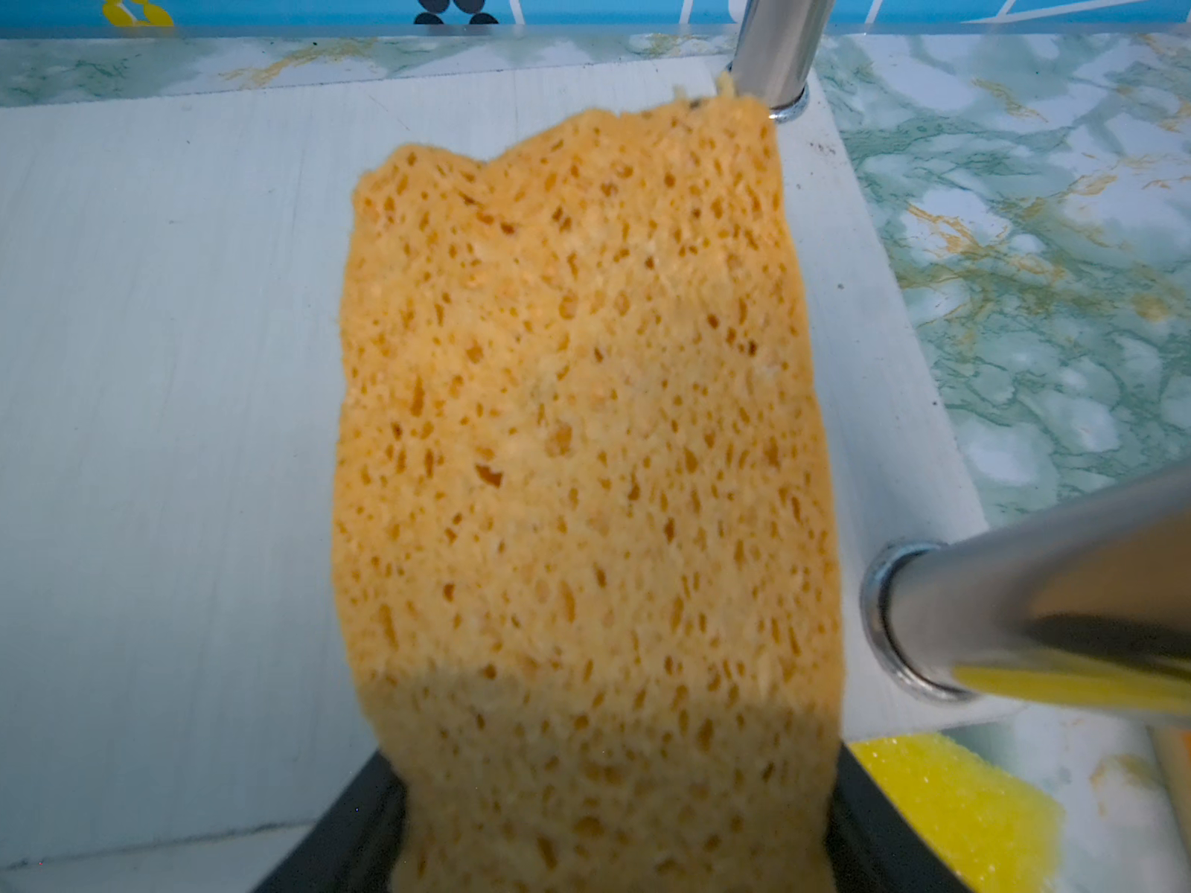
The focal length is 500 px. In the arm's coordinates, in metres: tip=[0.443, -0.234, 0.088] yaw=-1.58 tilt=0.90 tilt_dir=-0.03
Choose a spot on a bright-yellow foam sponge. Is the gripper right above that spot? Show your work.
Bright-yellow foam sponge: at (988, 820)
Spot straight below the gripper: (604, 699)
Gap right in the image ≈ 0.103 m
Gap up in the image ≈ -0.030 m
Image right, in the arm's axes = (cos(yaw), sin(yaw)) = (cos(-1.58), sin(-1.58)) = (-0.009, -1.000)
Image up, in the arm's axes = (-sin(yaw), cos(yaw)) = (1.000, -0.009)
Move = gap right × image right + gap up × image up = 0.103 × (-0.009, -1.000) + (-0.030) × (1.000, -0.009) = (-0.031, -0.103) m
Target = tip + move = (0.443, -0.234) + (-0.031, -0.103) = (0.412, -0.337) m
Distance to move = √((-0.031)² + (-0.103)²) = 0.108 m
Lined up (within 0.02 m)? 0.108 ≥ 0.02, so no
